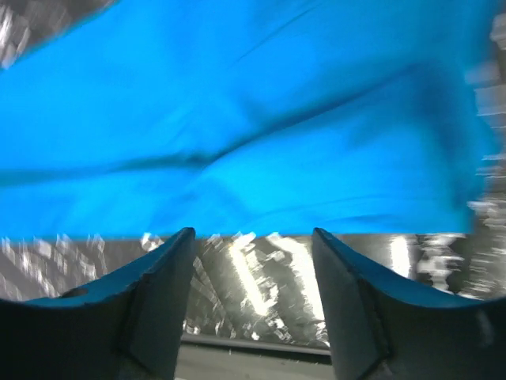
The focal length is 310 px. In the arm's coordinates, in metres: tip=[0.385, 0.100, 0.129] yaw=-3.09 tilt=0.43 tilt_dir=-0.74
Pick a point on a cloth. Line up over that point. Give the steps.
Cloth: at (237, 127)
Going straight down, the gripper lands at: (299, 141)
Offset right in the image ~ -0.051 m
Offset up in the image ~ 0.006 m
Image right, in the arm's axes = (cos(yaw), sin(yaw)) = (cos(-3.09), sin(-3.09)) = (-0.999, -0.052)
Image up, in the arm's axes = (-sin(yaw), cos(yaw)) = (0.052, -0.999)
Move = offset right * image right + offset up * image up = -0.051 * (-0.999, -0.052) + 0.006 * (0.052, -0.999) = (0.051, -0.003) m
Target = tip + move = (0.385, 0.100) + (0.051, -0.003) = (0.436, 0.097) m
Distance to move = sqrt(0.051**2 + (-0.003)**2) = 0.051 m
Already lined up (within 0.02 m)? 0.051 >= 0.02, so no
